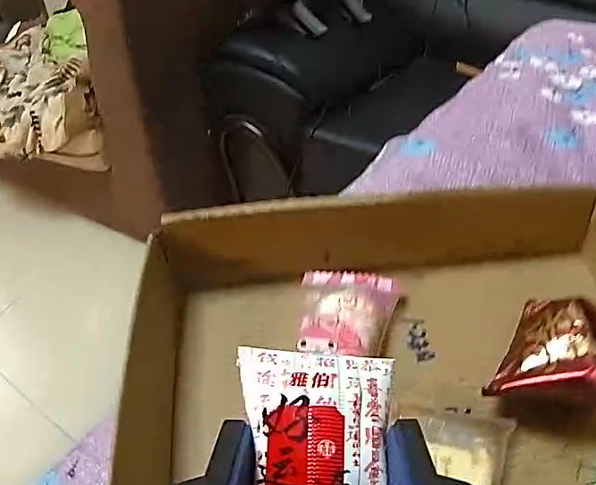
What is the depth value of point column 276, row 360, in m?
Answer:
Depth: 0.127 m.
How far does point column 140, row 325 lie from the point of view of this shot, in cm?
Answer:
19.4 cm.
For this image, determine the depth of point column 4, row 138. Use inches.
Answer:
Approximately 60.5 in.
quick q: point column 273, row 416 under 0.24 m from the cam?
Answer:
Yes.
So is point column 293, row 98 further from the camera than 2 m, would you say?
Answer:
No.
